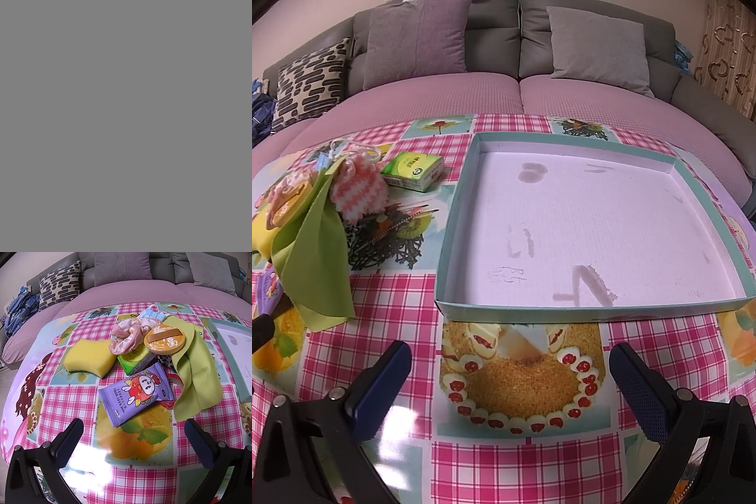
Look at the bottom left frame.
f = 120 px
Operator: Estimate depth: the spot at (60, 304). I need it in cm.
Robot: Approximately 68.4 centimetres.
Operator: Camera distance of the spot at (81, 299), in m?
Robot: It's roughly 0.575 metres from the lens.
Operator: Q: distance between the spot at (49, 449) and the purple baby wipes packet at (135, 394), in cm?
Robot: 12.2 centimetres or so.
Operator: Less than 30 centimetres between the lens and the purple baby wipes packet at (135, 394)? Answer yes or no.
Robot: yes
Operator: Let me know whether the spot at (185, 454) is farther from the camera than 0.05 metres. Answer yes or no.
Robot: yes
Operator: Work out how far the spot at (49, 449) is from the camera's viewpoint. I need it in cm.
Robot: About 5.8 centimetres from the camera.
